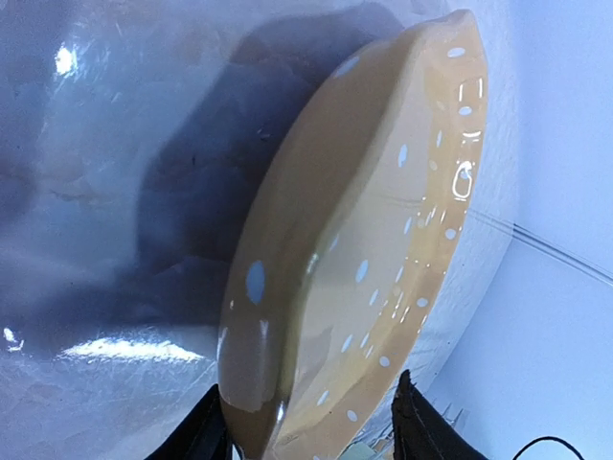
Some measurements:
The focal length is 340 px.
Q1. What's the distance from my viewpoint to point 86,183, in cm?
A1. About 6.4 cm.

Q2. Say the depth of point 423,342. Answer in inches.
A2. Maybe 16.2 in.

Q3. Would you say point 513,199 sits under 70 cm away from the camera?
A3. yes

